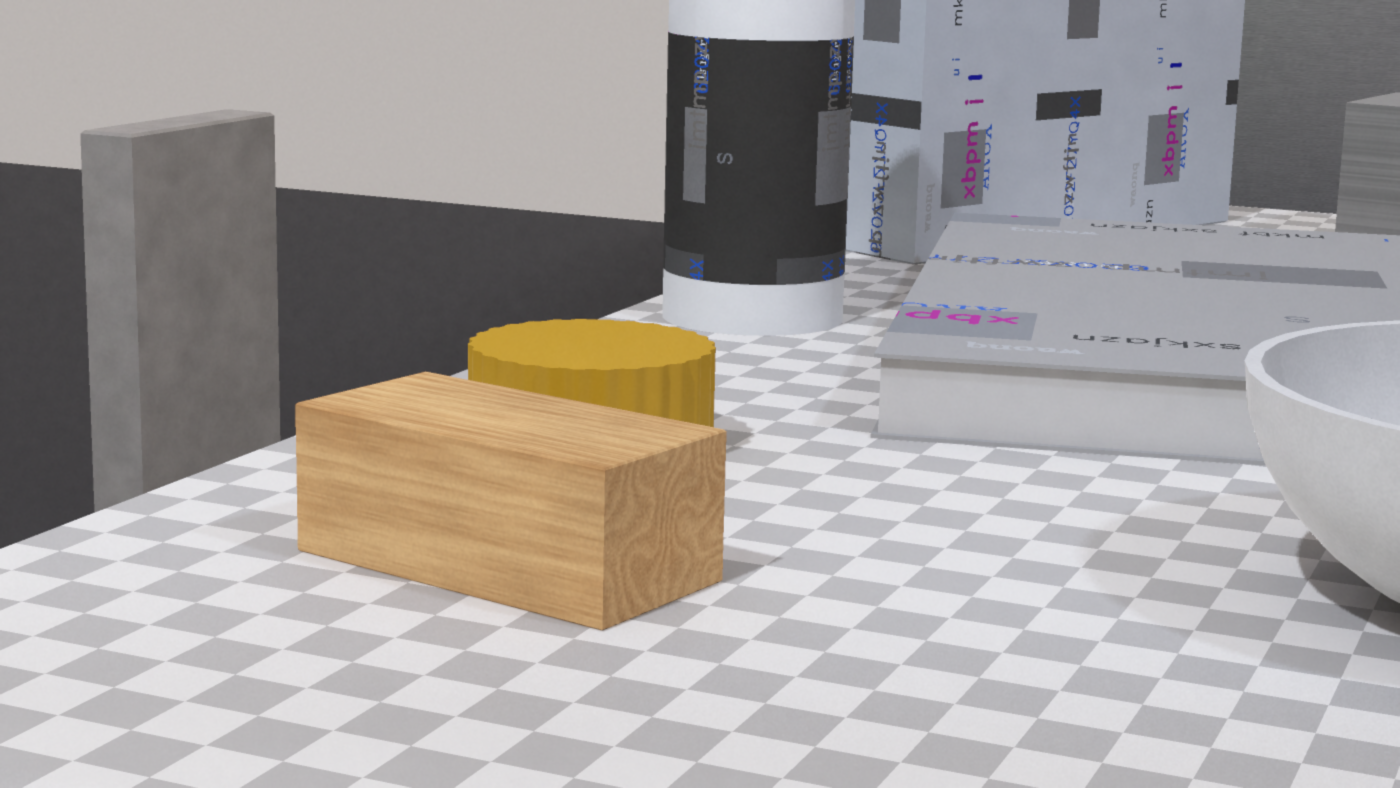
(1) Estimate the distance that separates the spot at x=1235, y=173 and the block seen at x=512, y=496. Reply in plain English.
Solution: The segment joining the spot at x=1235, y=173 and the block seen at x=512, y=496 has a length of 1.799 m.
(2) Tell me the distance between the camera and the block seen at x=512, y=496. Reply in plain English.
Solution: The depth at the block seen at x=512, y=496 is 0.409 m.
(3) Judging by depth only, is the spot at x=708, y=18 nearer to the viewer than the spot at x=911, y=71?
Solution: yep
(4) Depth to the spot at x=1099, y=117, please. Reply in plain English.
Solution: The spot at x=1099, y=117 is at a depth of 0.837 m.
(5) Could you work out the distance between the spot at x=650, y=497 and the spot at x=1099, y=117? Reply in plain English.
Solution: The distance of the spot at x=650, y=497 from the spot at x=1099, y=117 is about 0.473 m.
(6) Give the depth of the spot at x=650, y=497 relative to the camera. Reply in plain English.
Solution: Seen from the camera, the spot at x=650, y=497 lies at a depth of 0.408 m.
(7) Say whether the spot at x=1235, y=173 sits closer to the lens than the spot at x=711, y=544 does.
Solution: nope
(8) What's the distance from my viewpoint to the spot at x=634, y=424? Reply in plain English.
Solution: The spot at x=634, y=424 appears at a camera distance of 0.427 m.
